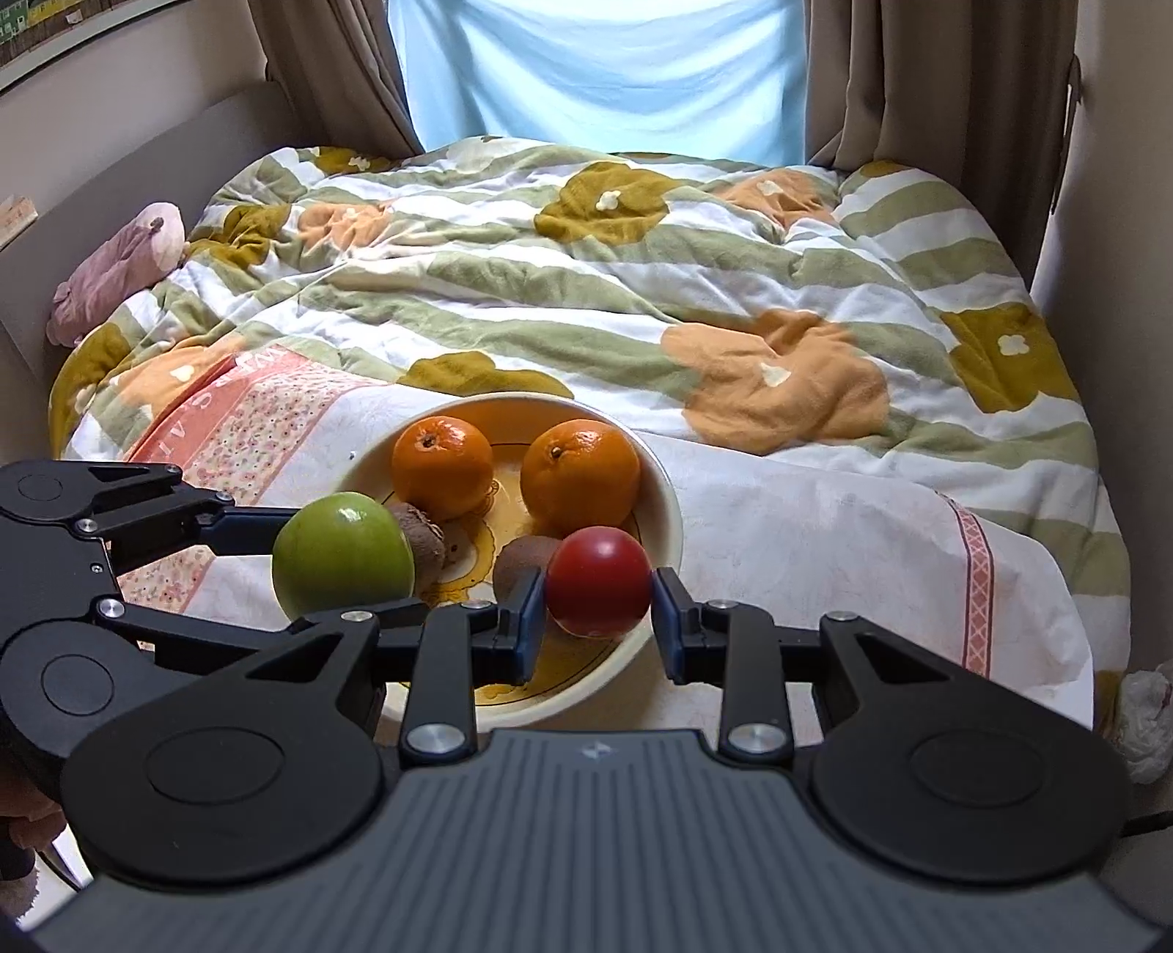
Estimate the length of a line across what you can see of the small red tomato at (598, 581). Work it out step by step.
Real span ≈ 3.0 cm
Endpoints: (598, 526), (598, 637)
Span in the image = 637 - 526 = 111 px
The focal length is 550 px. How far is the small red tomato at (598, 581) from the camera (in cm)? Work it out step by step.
Distance = focal length · real span / span in the image = 550 · 3.0 / 111 = 14.9 cm
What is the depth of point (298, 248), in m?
0.97
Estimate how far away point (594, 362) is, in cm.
65.5
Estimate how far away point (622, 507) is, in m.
0.26
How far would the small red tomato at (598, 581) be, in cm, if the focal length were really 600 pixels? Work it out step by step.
Distance = focal length · real span / span in the image = 600 · 3.0 / 111 = 16.2 cm
